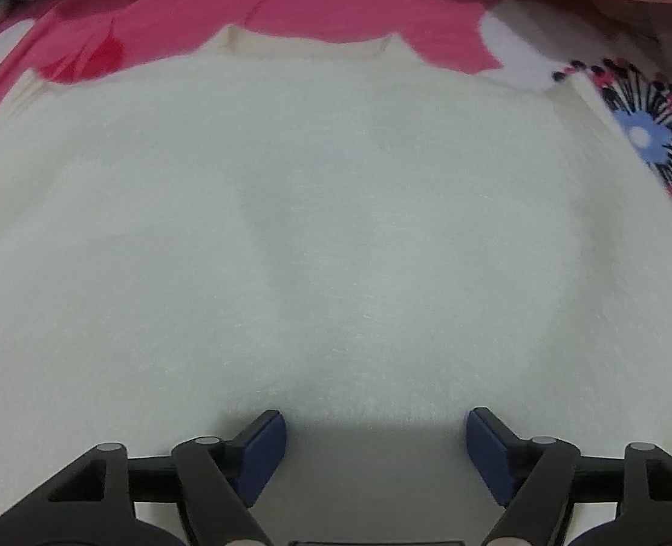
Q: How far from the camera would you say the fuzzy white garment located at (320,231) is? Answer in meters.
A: 0.181
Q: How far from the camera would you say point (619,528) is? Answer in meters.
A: 0.055
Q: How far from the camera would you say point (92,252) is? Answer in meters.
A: 0.190
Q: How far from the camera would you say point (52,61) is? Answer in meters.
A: 0.292
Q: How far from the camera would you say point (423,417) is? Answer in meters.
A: 0.153
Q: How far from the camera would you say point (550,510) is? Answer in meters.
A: 0.065
